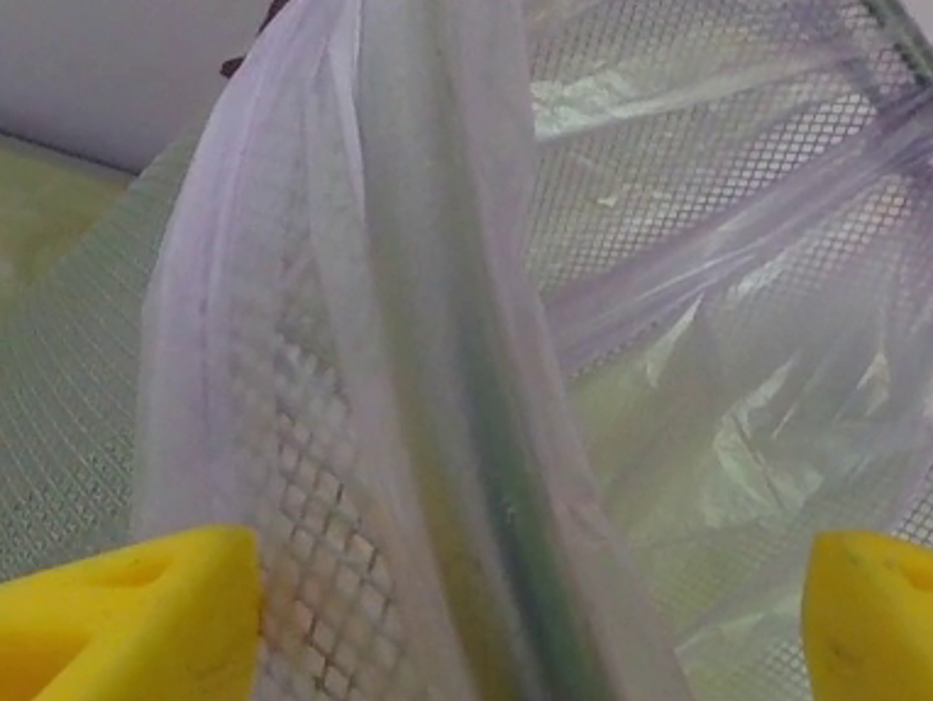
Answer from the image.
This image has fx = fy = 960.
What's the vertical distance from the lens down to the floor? 0.325 meters.
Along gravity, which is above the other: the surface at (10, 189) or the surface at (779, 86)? The surface at (779, 86).
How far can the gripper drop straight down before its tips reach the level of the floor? 0.260 meters.
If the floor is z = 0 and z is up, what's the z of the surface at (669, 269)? 0.195 meters.
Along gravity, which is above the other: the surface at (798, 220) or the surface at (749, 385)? The surface at (798, 220).
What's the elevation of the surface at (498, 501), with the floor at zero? 0.269 meters.
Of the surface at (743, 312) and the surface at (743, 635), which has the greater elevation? The surface at (743, 312).
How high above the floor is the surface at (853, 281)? 0.232 meters.
